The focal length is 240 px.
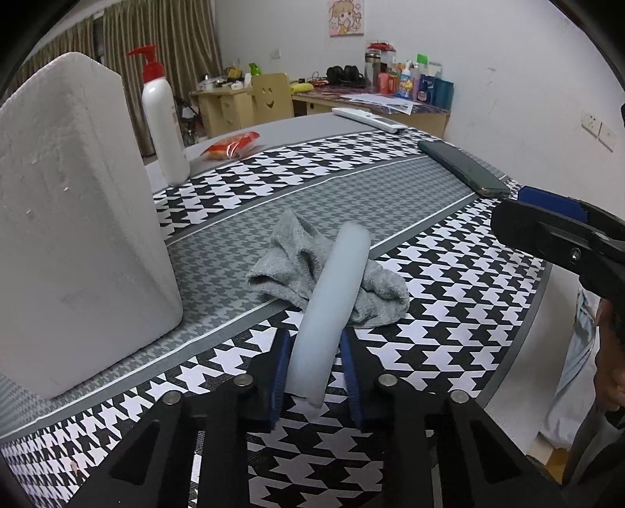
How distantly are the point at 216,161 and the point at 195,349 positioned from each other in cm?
27.4

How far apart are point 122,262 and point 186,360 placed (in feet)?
0.223

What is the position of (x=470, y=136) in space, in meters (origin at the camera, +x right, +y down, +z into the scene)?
(0.702, -0.613, 0.786)

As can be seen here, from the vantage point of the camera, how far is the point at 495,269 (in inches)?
6.34

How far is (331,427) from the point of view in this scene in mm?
98

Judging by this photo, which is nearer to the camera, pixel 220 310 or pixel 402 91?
pixel 220 310

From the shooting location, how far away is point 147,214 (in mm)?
131

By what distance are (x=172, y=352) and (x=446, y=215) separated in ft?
0.839

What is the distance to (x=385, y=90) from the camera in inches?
33.49

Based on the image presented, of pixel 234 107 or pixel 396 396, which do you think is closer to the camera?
pixel 396 396

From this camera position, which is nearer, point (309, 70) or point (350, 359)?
point (350, 359)

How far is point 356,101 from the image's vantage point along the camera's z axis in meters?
0.624

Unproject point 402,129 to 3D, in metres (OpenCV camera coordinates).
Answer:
(0.167, -0.272, 0.378)

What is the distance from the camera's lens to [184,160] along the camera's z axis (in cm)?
24.9

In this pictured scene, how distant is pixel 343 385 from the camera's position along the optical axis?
11.2 cm

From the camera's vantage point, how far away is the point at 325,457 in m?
0.088

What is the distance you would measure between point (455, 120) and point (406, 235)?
3.515 ft

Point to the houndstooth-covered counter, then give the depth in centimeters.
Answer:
(430, 250), 17.5 centimeters
